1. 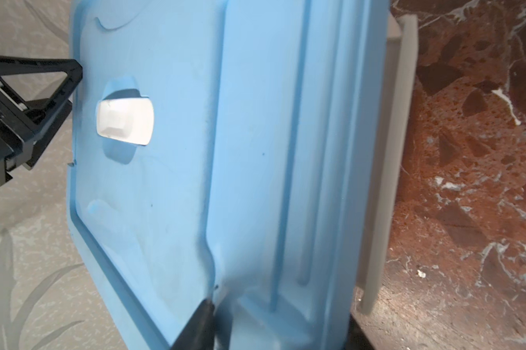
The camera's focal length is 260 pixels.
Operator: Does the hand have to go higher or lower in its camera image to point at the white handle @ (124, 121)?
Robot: up
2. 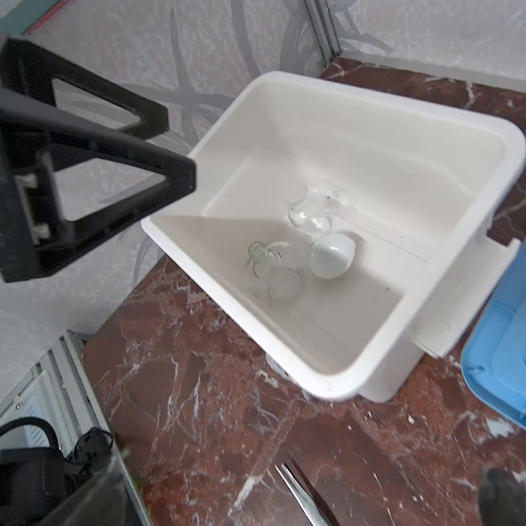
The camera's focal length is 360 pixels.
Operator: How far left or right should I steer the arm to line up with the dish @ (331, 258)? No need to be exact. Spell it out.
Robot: fifty-two millimetres right
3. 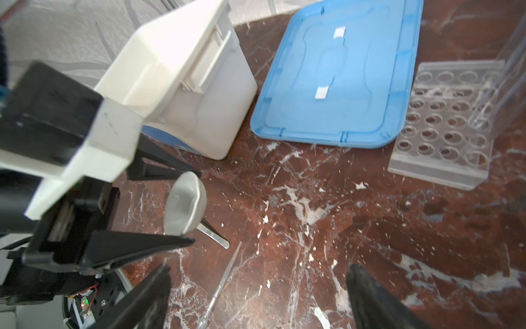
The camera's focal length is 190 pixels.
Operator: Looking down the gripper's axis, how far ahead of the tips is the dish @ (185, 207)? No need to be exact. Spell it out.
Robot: ninety millimetres
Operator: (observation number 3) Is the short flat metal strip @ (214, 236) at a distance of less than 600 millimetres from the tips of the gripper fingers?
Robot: yes
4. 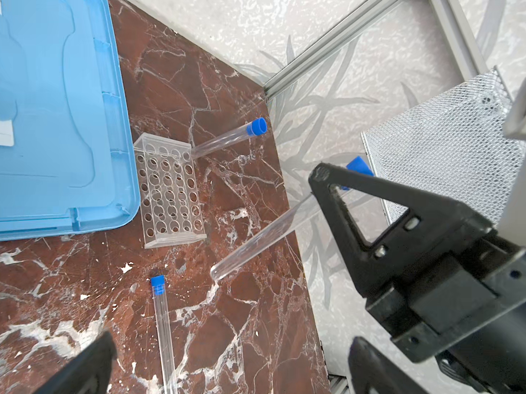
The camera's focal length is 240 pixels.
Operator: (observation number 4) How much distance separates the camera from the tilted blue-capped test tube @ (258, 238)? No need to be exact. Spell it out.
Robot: two hundred ten millimetres
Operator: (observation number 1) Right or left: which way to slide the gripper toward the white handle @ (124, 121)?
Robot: left
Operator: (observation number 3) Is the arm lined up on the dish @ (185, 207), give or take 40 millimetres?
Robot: no
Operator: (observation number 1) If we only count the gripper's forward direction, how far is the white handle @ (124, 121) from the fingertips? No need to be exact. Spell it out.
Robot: one hundred six millimetres
